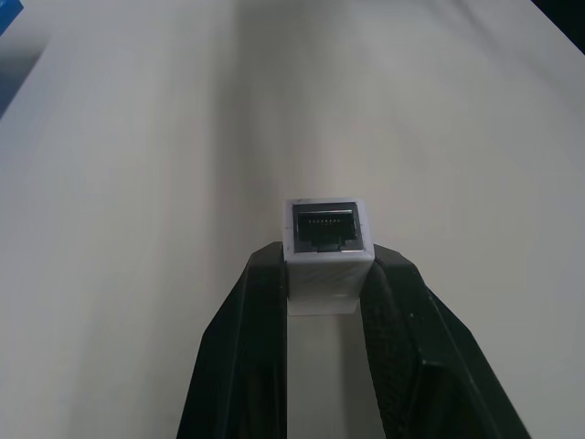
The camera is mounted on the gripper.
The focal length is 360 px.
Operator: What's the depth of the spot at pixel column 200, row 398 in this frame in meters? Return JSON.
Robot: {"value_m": 0.057}
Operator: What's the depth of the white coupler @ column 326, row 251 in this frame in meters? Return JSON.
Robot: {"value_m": 0.083}
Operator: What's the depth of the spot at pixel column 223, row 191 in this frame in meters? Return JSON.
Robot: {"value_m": 0.144}
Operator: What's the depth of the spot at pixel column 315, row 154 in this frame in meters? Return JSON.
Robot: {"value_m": 0.155}
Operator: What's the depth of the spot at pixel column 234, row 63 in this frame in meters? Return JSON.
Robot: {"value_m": 0.198}
